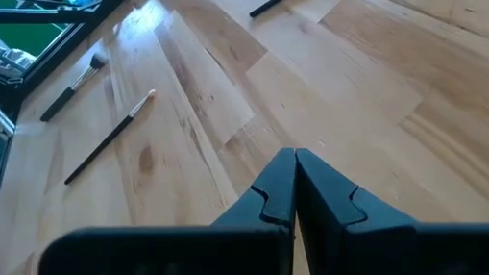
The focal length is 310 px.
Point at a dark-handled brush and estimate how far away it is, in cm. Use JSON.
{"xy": [100, 61], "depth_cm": 47.6}
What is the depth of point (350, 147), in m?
0.18
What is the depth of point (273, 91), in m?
0.24
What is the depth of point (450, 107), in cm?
16.5
